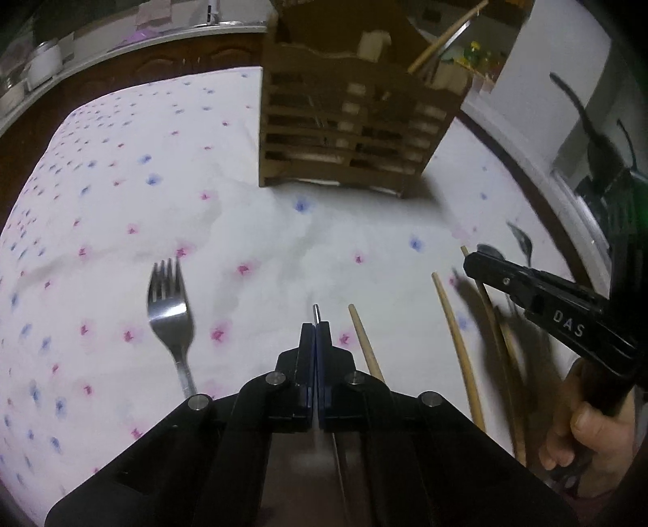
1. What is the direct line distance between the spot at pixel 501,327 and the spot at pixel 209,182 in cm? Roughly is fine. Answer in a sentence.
The distance of the spot at pixel 501,327 from the spot at pixel 209,182 is about 28 cm.
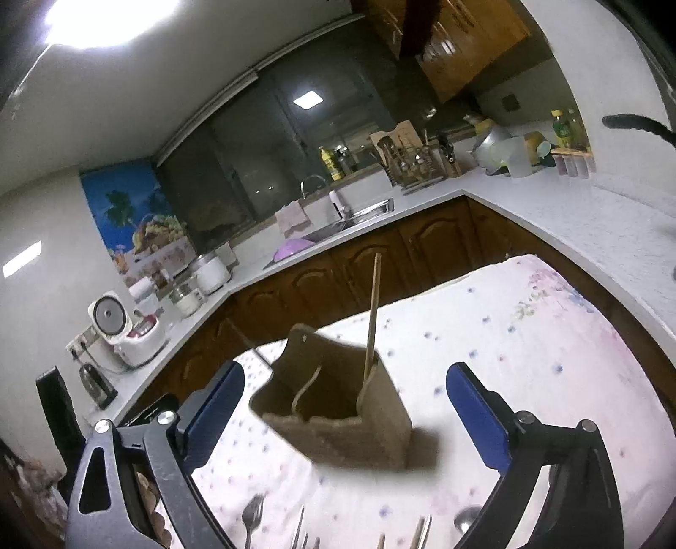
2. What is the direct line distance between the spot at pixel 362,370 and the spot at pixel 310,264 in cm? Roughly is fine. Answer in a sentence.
The distance of the spot at pixel 362,370 from the spot at pixel 310,264 is about 112 cm.
